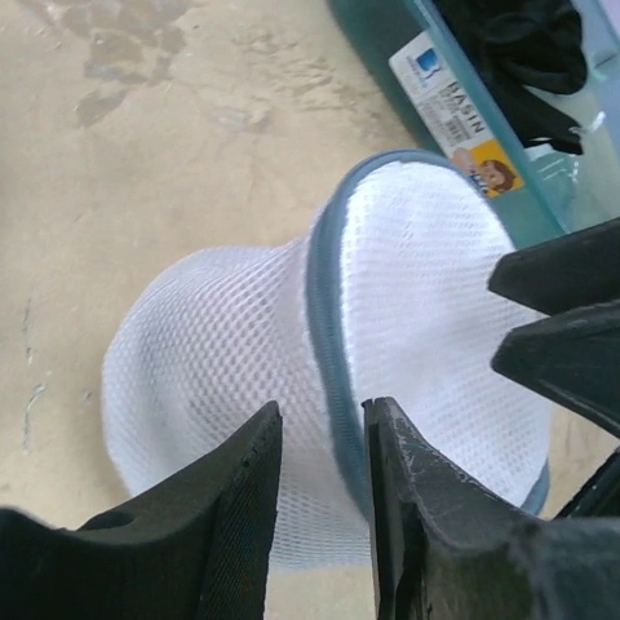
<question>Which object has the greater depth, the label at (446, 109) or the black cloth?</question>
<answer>black cloth</answer>
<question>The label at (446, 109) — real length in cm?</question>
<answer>12.2</answer>
